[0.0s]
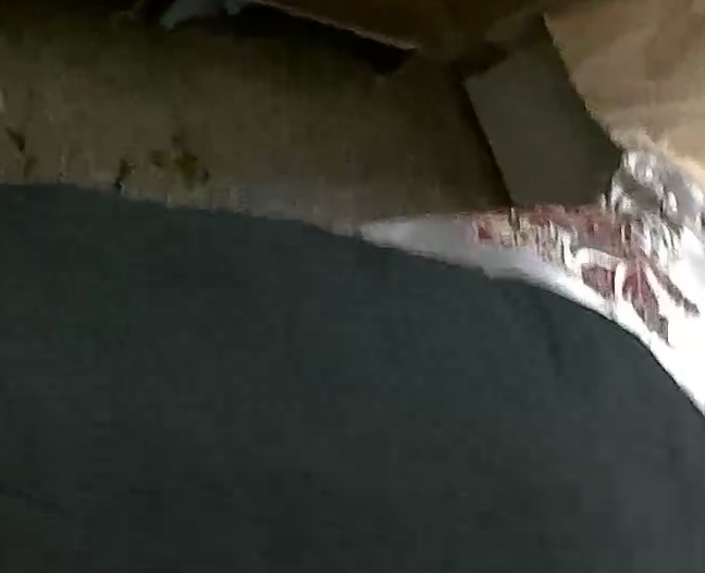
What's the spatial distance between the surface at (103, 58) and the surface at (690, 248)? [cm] I get 65.8 cm.
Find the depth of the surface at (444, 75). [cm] About 131.9 cm.
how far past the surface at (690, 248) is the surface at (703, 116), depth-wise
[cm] Around 55.4 cm, I think.
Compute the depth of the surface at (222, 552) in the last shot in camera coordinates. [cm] Its depth is about 10.2 cm.
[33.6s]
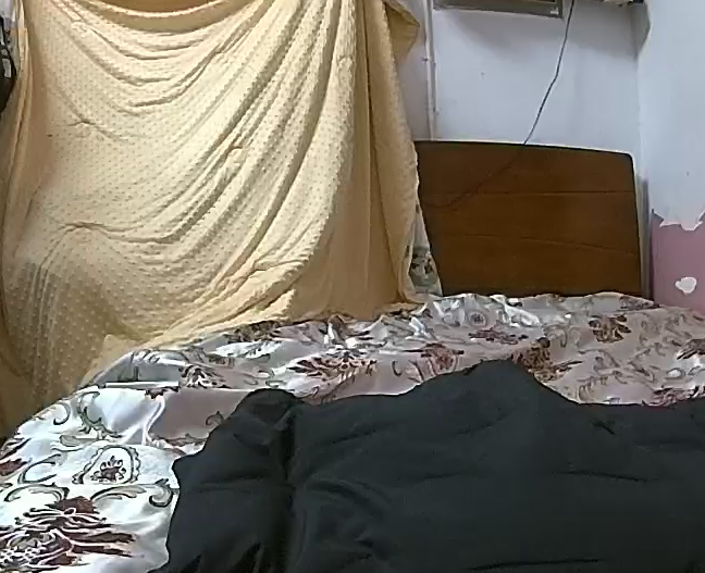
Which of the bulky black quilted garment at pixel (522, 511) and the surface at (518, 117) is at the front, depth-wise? It looks like the bulky black quilted garment at pixel (522, 511) is nearer.
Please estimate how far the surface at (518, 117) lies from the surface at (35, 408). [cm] Looks like 163.6 cm.
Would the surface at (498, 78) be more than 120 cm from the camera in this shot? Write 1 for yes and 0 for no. 1
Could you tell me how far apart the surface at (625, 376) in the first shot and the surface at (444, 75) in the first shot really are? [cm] 120.4 cm or so.
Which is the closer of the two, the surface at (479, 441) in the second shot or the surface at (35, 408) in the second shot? The surface at (479, 441) in the second shot is nearer the lens.
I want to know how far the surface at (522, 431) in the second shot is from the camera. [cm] That's 42.3 cm.
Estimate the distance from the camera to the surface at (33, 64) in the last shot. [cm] Looks like 162.8 cm.
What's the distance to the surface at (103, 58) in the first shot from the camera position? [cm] 74.3 cm.
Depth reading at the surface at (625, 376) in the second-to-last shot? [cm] The depth is 21.2 cm.
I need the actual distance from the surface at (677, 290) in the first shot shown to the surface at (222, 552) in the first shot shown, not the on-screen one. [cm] approx 33.2 cm
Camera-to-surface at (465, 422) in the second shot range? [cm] About 45.2 cm.
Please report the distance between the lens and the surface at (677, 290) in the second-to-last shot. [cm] 35.7 cm.
